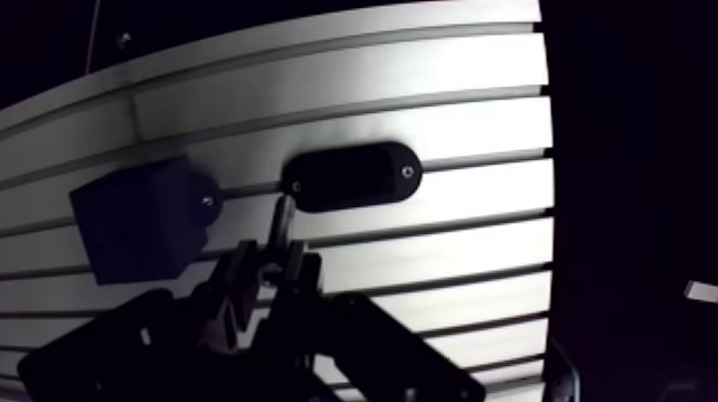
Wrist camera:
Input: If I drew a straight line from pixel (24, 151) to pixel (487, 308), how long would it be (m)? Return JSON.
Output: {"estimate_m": 0.459}
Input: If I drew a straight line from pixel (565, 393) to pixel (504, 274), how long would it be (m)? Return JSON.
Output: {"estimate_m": 0.160}
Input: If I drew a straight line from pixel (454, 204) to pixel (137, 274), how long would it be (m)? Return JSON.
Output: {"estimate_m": 0.245}
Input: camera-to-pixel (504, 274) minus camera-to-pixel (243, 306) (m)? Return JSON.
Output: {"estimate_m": 0.207}
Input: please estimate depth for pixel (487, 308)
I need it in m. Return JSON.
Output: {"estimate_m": 0.356}
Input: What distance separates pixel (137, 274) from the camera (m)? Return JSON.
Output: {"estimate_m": 0.273}
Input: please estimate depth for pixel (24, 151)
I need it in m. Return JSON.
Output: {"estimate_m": 0.317}
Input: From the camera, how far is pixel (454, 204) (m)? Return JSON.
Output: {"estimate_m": 0.331}
